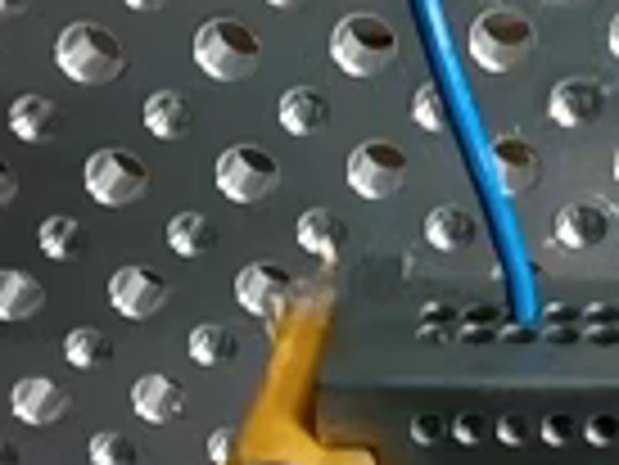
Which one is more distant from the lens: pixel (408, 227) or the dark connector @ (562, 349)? pixel (408, 227)
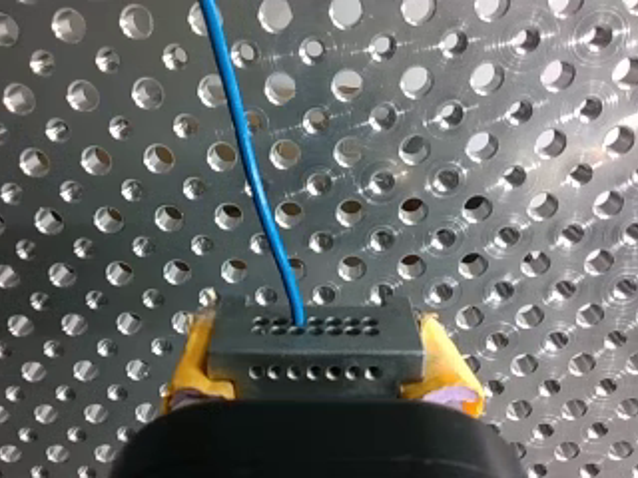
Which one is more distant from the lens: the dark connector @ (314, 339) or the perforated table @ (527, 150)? perforated table
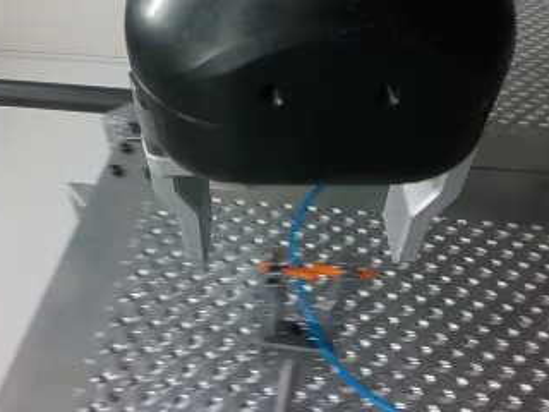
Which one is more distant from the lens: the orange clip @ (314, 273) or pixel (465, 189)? pixel (465, 189)
